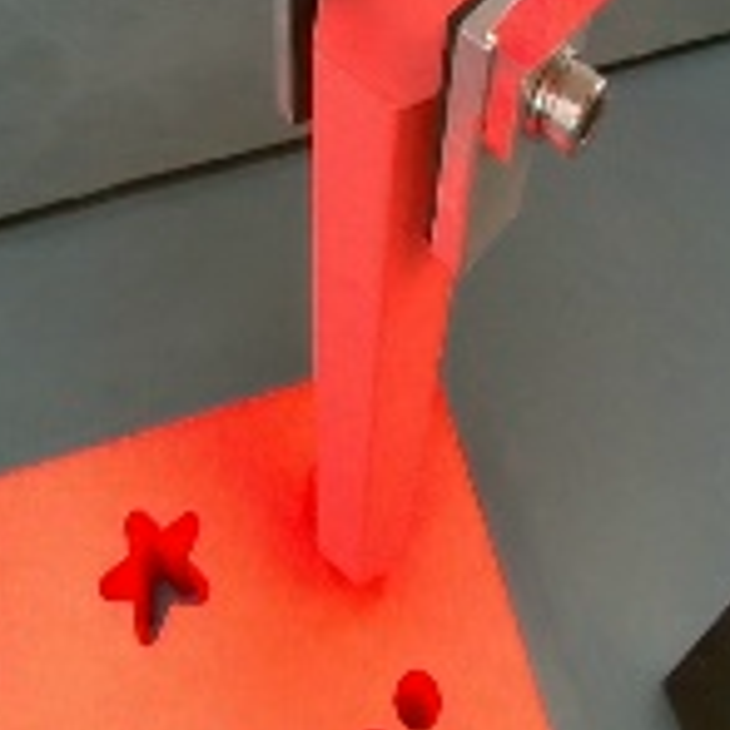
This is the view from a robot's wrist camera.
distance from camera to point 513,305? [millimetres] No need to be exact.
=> It's 387 mm away.
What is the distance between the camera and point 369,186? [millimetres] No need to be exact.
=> That's 139 mm.
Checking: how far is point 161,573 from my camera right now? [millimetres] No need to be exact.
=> That's 302 mm.
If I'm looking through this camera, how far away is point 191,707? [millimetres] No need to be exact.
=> 253 mm from the camera.
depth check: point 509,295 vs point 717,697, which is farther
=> My answer is point 509,295.
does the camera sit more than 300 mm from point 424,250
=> no
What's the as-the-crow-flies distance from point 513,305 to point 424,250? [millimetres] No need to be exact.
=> roughly 239 mm
